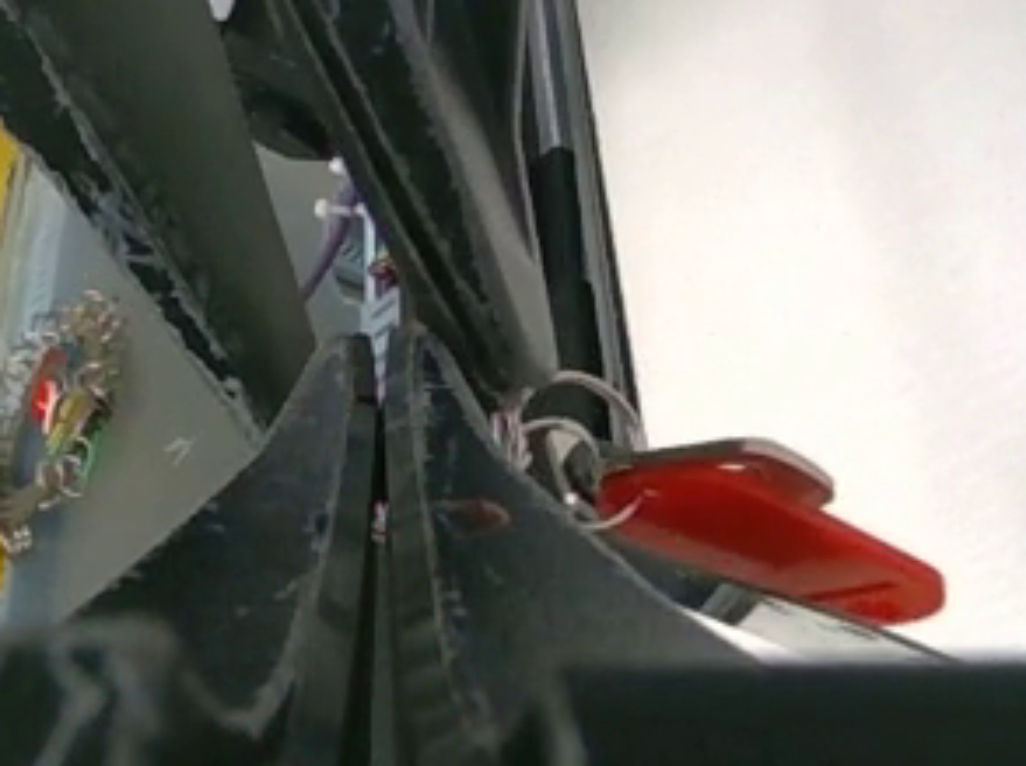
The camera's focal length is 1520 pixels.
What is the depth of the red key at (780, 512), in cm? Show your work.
Actual size ~ 1.6 cm
Opposite edges: (757, 588), (797, 461)
Size in the image = sqrt((797 - 757)**2 + (588 - 461)**2) = 133 px
Depth = focal length * actual size / size in the image = 1520 * 1.6 / 133 = 18.3 cm
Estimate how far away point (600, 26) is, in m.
0.613
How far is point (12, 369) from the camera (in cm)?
97.6
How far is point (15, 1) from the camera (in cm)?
14.0
